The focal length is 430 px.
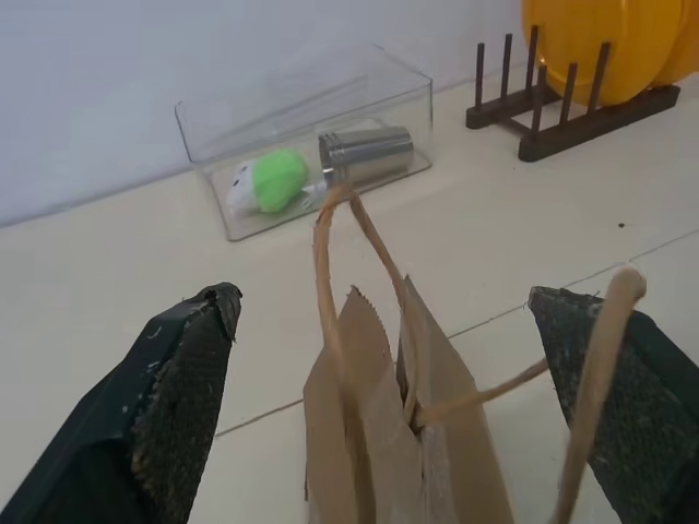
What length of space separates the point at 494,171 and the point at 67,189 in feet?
1.60

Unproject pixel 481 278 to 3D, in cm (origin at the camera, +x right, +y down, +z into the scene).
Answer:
(10.3, 0.9, 34.1)

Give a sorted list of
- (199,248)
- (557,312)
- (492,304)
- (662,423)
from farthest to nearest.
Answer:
(199,248)
(492,304)
(557,312)
(662,423)

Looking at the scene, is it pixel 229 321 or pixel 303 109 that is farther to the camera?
pixel 303 109

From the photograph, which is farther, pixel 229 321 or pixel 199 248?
pixel 199 248

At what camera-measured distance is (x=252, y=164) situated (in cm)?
40.9

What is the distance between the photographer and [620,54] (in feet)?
1.31

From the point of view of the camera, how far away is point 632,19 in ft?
1.23

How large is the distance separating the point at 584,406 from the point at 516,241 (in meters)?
0.31

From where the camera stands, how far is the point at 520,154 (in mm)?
451

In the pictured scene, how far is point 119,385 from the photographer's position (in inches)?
2.47

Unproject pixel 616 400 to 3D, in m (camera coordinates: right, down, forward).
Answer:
(0.044, 0.022, 0.070)

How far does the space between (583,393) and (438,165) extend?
42.0 centimetres

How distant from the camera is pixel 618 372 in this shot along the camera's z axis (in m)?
0.07

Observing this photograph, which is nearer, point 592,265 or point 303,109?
point 592,265

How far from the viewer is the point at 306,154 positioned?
0.43 m

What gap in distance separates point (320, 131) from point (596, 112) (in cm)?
29.7

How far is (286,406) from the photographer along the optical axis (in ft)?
0.93

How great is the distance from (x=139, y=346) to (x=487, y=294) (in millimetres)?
294

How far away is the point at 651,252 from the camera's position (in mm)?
332

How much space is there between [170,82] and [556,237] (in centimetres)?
43.3

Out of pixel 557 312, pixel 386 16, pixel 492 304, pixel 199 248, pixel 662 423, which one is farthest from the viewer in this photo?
pixel 386 16

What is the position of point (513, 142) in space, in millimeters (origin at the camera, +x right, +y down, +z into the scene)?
(182, -140, 480)
